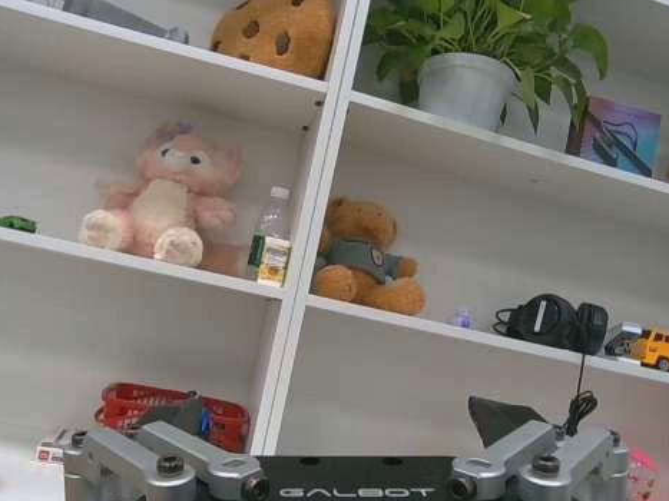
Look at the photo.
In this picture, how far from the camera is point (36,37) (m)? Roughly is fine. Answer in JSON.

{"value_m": 0.91}

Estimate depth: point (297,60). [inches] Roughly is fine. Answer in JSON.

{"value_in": 39}

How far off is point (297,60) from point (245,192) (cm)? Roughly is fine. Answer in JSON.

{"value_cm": 28}

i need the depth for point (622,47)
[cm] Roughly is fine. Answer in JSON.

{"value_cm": 124}

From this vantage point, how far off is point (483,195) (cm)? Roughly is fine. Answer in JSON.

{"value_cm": 124}

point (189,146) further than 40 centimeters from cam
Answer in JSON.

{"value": true}

